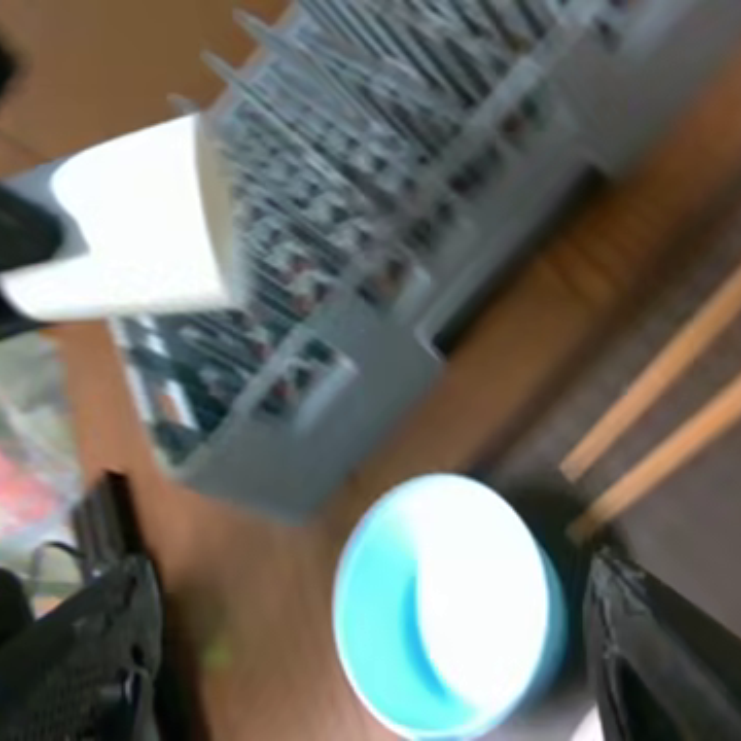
Prompt: The blue bowl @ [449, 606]: nearer than 10 cm to the end effector's fingertips? Answer yes or no.
Response: No

